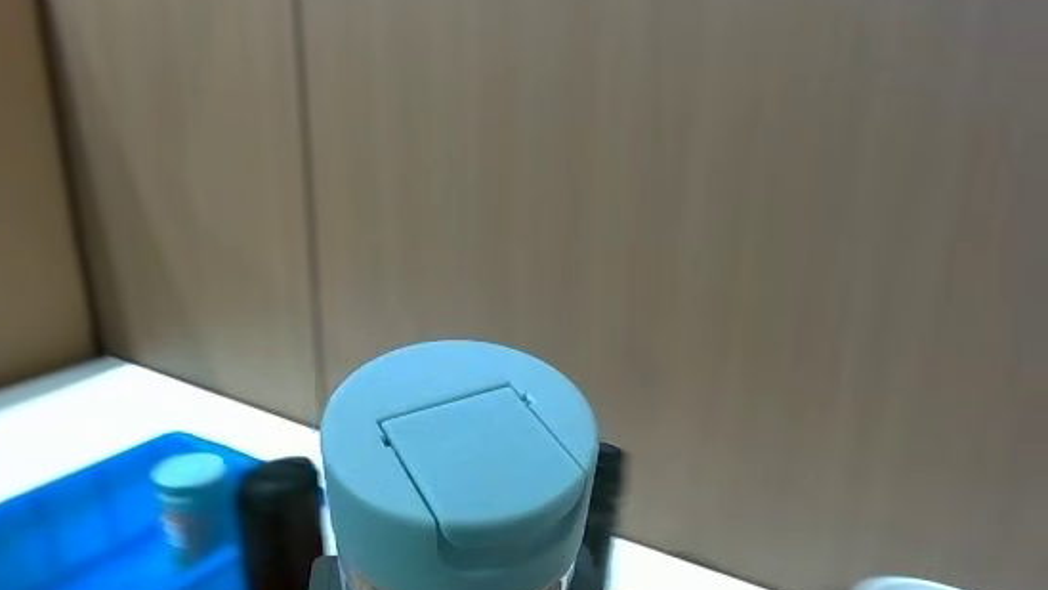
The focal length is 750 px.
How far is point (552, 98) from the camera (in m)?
0.519
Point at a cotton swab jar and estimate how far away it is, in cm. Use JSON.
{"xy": [461, 445], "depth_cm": 12.5}
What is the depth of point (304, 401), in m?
0.768
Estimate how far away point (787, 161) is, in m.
0.441
